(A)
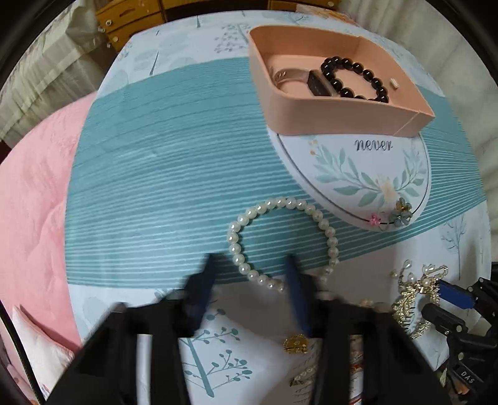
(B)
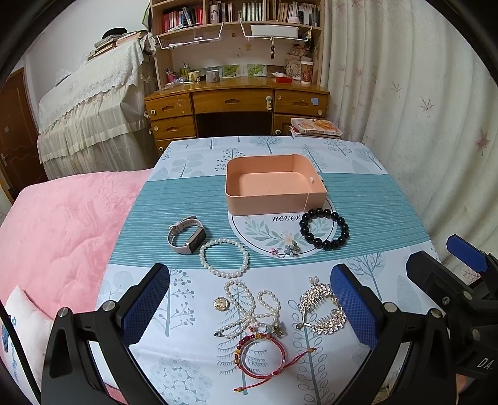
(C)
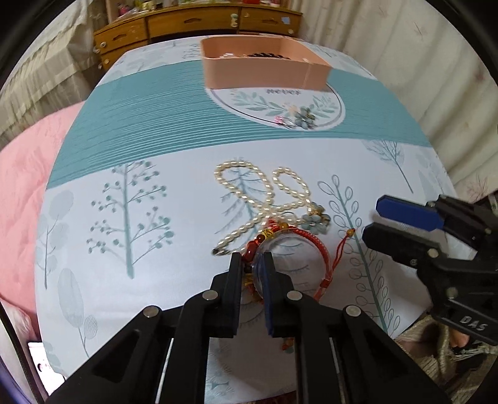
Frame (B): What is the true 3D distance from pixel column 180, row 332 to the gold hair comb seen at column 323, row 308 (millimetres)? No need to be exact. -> 198mm.
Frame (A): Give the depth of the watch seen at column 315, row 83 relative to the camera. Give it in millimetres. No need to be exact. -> 138mm.
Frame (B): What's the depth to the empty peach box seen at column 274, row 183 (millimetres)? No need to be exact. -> 406mm.
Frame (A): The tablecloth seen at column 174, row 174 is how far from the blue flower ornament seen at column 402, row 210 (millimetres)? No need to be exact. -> 195mm.
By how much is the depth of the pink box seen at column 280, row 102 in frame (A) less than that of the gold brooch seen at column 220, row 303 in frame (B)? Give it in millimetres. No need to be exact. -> 127mm.
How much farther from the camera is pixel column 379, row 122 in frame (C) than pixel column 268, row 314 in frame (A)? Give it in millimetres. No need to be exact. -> 111mm.
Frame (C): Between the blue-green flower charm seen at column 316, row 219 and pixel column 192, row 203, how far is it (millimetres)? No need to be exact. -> 99mm.
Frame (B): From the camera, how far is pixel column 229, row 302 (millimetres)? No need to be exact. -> 240mm.
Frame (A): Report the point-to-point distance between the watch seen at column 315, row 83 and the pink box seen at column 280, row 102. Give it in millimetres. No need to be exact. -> 67mm.
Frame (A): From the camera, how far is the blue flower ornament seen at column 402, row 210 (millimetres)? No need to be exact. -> 128mm.
